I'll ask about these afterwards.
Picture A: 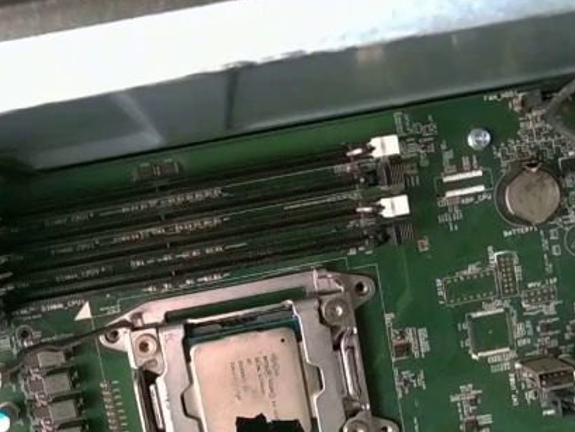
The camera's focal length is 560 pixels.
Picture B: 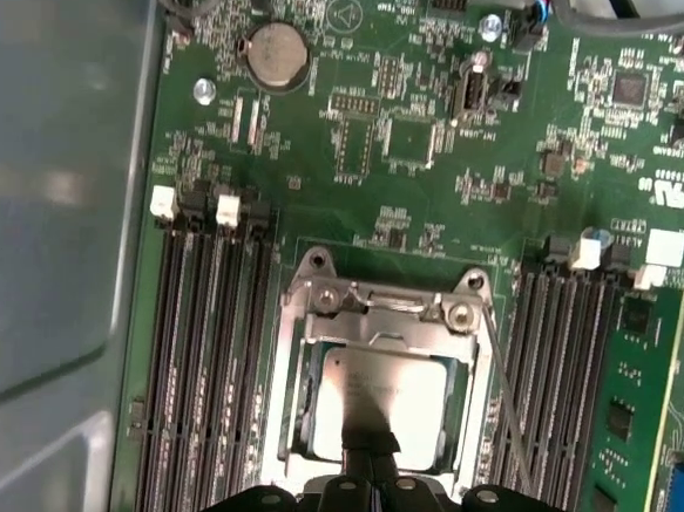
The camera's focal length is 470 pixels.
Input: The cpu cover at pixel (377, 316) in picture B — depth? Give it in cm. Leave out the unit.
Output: 15.7
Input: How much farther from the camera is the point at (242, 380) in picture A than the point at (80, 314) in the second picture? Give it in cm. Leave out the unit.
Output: 6.4
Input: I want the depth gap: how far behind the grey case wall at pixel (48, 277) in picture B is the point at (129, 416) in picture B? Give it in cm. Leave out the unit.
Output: 4.5
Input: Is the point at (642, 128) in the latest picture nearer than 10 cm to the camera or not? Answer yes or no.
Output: no
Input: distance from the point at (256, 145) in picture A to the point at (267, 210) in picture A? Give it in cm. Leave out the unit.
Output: 2.4
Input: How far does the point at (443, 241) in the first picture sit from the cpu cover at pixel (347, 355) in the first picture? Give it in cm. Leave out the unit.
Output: 5.5
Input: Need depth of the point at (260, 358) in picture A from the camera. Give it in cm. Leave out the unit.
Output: 19.8
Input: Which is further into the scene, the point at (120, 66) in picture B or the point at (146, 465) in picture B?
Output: point at (146, 465) in picture B
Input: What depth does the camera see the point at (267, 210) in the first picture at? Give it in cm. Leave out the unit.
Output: 20.3
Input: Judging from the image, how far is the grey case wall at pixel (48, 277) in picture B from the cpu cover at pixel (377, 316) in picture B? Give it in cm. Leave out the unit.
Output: 9.7
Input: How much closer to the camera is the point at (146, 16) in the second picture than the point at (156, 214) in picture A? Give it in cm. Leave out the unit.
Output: 4.6
